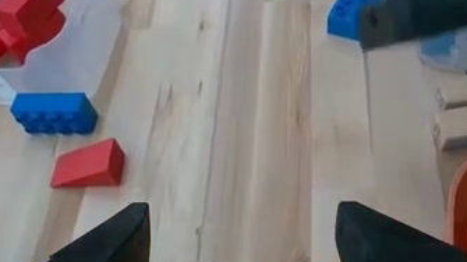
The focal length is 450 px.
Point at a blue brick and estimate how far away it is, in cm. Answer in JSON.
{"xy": [53, 112], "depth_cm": 37.1}
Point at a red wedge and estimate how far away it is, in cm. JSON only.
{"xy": [88, 163], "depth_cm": 35.3}
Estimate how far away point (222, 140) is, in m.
0.363
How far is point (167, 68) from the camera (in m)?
0.416
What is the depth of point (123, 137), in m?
0.383
